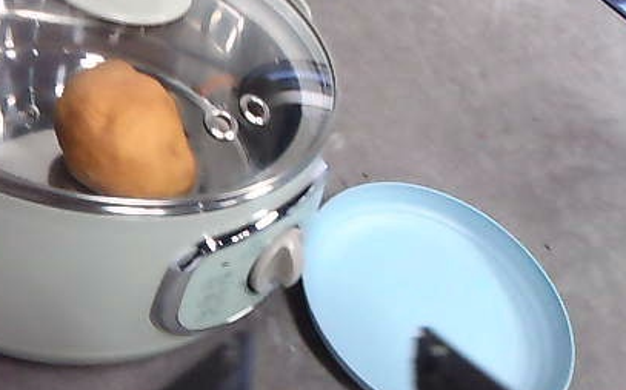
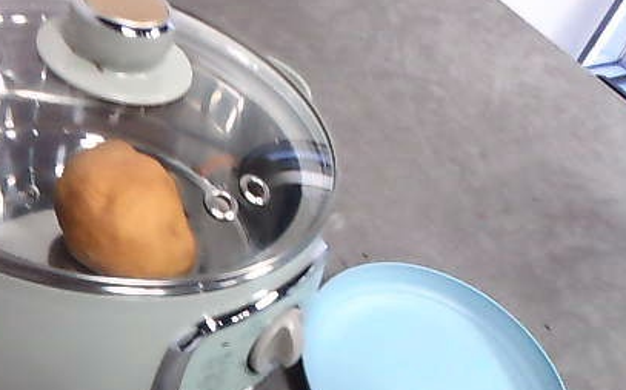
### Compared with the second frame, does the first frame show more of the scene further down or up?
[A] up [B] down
B

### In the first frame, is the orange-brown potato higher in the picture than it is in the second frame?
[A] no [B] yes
B

